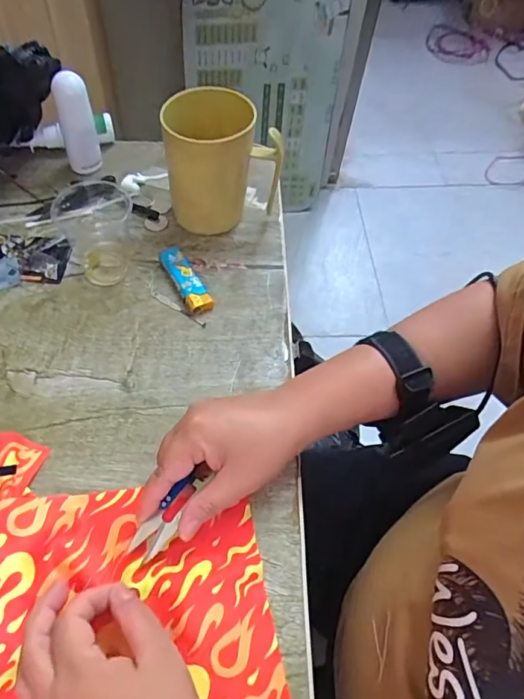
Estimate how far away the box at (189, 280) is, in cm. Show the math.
Edge pixels: (166, 248), (204, 312)
Actual size: about 7.1 cm
Apparent size = sqrt((204 - 166)^2 + (312 - 248)^2) = 74 px
Focal length: about 480 px
Depth = focal length * actual size / apparent size = 480 * 7.1 / 74 = 46.1 cm
